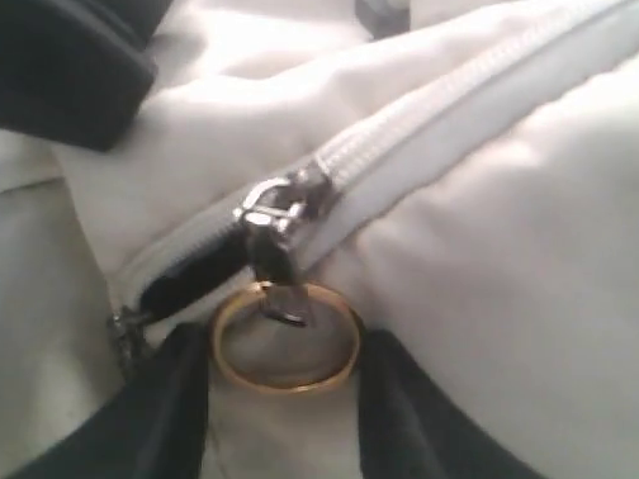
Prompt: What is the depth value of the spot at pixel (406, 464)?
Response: Roughly 0.077 meters.

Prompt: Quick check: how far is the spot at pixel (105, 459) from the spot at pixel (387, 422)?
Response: Just about 0.037 meters.

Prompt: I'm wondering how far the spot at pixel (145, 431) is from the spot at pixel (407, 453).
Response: Best guess: 0.033 meters.

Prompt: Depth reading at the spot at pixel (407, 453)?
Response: The depth is 0.082 meters.

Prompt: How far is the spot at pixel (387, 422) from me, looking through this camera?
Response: Approximately 0.086 meters.

